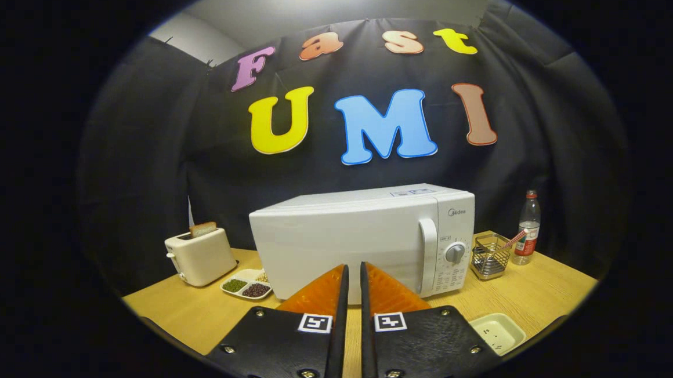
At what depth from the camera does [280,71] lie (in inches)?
28.39

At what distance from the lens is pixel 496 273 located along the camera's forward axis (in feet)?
0.872

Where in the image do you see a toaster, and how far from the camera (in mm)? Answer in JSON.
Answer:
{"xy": [200, 257], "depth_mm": 409}

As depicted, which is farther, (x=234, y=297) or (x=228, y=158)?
(x=228, y=158)

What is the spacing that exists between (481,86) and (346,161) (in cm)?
69.6

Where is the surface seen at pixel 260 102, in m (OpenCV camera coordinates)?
(-0.355, -0.442, 0.728)

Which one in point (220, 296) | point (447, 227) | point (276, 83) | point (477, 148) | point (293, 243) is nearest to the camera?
point (447, 227)

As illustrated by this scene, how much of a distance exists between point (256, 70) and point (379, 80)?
0.658 m

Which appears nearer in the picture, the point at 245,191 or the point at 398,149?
the point at 398,149

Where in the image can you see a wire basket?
(491, 255)

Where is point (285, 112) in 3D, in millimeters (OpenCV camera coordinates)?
(-216, -360, 706)

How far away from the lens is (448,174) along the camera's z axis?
57.1 centimetres

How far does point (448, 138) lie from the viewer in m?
0.564

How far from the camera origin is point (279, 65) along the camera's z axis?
725 millimetres

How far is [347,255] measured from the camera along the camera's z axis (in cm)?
29.0

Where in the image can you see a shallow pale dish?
(496, 332)

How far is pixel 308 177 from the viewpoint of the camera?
693 millimetres

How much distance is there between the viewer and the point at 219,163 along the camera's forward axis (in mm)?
769

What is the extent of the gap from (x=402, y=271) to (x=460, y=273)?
0.122m

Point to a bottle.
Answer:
[531,224]

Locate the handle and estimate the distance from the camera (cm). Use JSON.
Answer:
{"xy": [427, 257], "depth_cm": 25.6}

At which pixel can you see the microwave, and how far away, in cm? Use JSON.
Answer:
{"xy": [361, 236], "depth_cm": 28.3}

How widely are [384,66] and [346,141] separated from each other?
41.9 cm
